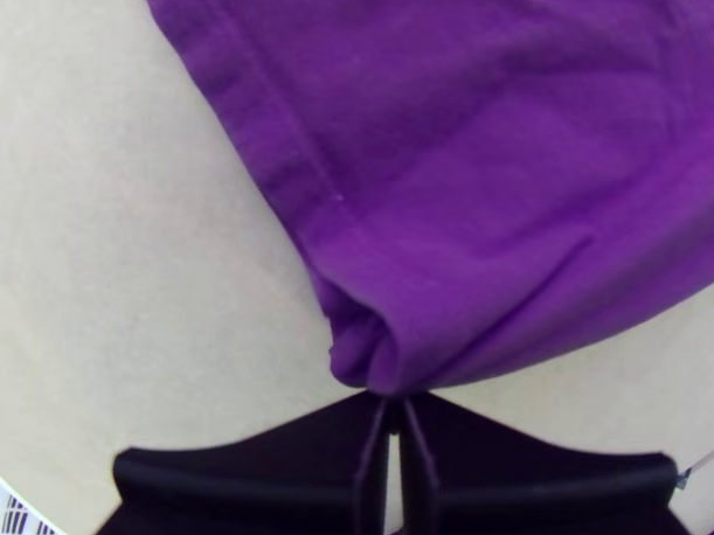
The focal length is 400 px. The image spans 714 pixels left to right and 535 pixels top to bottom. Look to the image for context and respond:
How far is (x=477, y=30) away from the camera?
0.289 ft

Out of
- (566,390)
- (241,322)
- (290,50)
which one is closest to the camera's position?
(290,50)

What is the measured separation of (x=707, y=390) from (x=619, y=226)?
0.17 m

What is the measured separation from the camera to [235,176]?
104 millimetres

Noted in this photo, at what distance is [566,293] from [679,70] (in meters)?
0.09

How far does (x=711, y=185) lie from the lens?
0.300 ft

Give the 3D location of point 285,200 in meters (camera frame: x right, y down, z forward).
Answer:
(-0.019, -0.018, 0.103)

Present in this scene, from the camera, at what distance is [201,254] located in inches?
4.44

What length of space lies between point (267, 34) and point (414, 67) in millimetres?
38

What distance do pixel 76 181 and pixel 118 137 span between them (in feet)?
0.07

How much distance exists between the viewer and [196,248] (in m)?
0.11

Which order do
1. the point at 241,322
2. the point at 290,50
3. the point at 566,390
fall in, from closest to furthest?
the point at 290,50 < the point at 241,322 < the point at 566,390

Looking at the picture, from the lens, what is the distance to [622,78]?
0.311 ft

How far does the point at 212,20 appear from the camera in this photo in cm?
8.4

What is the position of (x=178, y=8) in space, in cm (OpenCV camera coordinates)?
(-4.7, -6.6, 8.0)

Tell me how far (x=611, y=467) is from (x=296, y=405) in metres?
0.12

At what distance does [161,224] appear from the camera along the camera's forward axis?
4.25 inches

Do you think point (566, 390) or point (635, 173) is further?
point (566, 390)

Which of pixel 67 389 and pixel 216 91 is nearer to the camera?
pixel 216 91

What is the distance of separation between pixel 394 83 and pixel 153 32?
0.07 m

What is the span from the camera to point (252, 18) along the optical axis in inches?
3.35

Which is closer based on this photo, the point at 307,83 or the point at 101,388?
the point at 307,83

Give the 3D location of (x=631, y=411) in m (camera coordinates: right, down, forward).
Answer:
(0.138, 0.072, 0.160)
